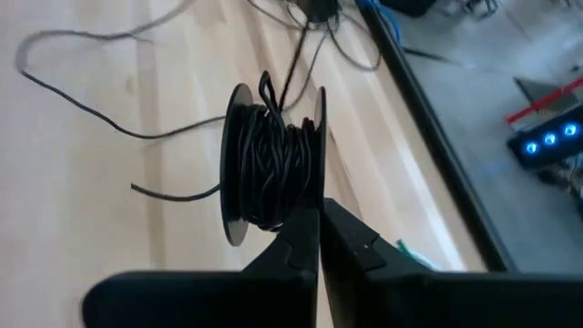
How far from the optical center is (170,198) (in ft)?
0.663

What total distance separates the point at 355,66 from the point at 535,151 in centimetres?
248.4

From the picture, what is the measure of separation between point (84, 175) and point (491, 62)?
3625 millimetres

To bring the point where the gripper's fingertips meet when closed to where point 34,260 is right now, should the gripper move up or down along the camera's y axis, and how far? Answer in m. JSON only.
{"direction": "down", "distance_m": 0.034}

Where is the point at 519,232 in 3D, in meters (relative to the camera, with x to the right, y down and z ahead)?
(1.433, 0.442, 1.818)

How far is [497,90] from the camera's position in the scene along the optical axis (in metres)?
2.675

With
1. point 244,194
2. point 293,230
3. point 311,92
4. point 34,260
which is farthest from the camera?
point 311,92

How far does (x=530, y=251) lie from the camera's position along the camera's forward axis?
1781 mm

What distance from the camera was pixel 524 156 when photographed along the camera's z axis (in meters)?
2.226

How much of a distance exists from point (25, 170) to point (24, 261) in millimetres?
53

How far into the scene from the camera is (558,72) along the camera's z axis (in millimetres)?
3679

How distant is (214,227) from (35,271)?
0.319ft

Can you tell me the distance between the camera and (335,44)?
38.2 centimetres

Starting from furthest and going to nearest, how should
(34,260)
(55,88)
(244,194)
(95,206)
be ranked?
(55,88) → (95,206) → (34,260) → (244,194)

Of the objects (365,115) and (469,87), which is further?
(469,87)

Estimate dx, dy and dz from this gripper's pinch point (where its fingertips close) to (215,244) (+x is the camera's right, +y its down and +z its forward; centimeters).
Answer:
(-6.2, 3.8, 9.1)

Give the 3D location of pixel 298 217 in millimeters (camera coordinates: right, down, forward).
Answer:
(2, 16, 84)

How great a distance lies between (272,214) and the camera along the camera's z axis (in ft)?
0.364

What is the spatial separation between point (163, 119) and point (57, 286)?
12.5 centimetres

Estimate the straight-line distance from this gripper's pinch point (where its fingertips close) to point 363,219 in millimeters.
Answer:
171

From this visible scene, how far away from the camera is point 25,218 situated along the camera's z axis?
0.162 m

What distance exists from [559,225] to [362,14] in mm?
2520

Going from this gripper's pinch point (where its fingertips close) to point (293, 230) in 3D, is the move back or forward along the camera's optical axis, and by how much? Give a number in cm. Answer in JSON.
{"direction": "back", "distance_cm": 3.3}

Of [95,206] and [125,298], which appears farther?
[95,206]

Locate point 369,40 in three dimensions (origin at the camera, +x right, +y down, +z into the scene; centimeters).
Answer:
(11.4, -17.6, 42.3)

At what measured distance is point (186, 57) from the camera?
26.5 centimetres

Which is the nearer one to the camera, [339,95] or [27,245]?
[27,245]
